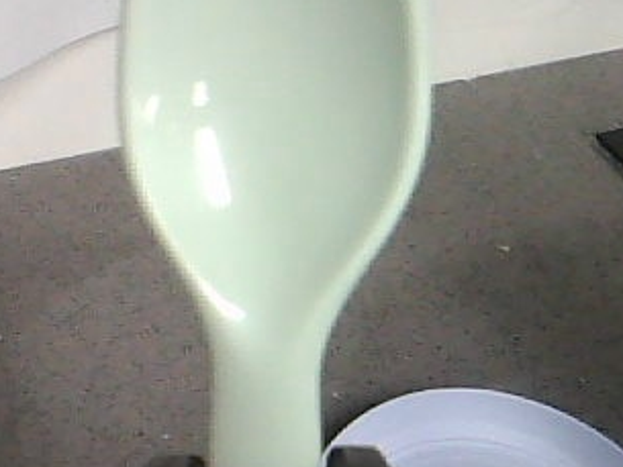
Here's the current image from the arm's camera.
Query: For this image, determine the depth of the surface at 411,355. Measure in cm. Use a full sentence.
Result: The camera is separated from the surface at 411,355 by 65.5 cm.
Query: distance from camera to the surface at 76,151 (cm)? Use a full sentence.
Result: In camera coordinates, the surface at 76,151 has a depth of 74.4 cm.
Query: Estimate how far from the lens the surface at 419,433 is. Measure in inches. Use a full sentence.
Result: The distance between the lens and the surface at 419,433 is 23.3 in.
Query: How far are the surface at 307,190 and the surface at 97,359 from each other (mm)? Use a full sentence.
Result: The 3D distance between the surface at 307,190 and the surface at 97,359 comes to 510 mm.
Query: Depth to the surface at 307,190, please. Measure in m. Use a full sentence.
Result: The range from the camera to the surface at 307,190 is 0.129 m.
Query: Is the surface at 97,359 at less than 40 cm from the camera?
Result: no
